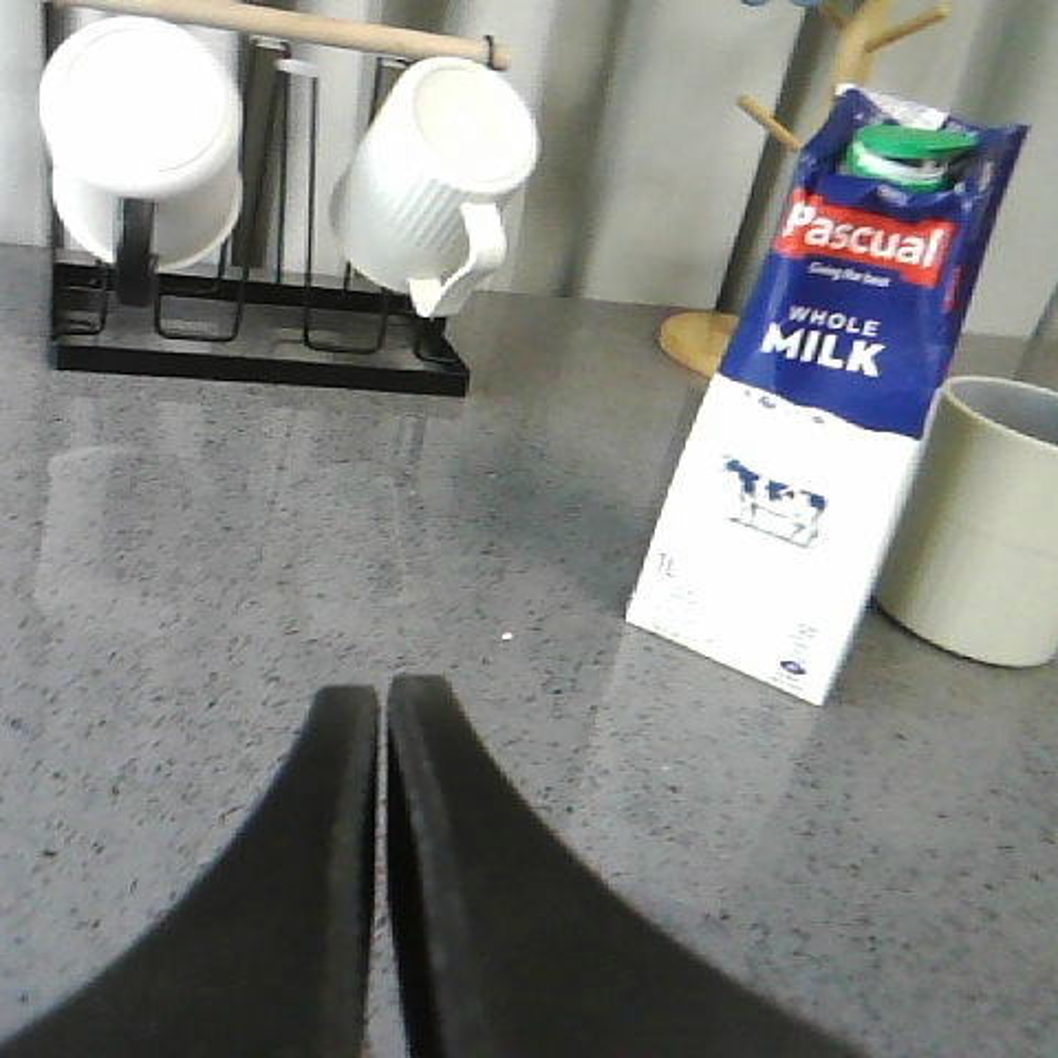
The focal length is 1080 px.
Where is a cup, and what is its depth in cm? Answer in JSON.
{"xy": [1001, 545], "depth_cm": 41.8}
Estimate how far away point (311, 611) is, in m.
0.394
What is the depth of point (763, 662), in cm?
39.7
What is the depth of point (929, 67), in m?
0.795
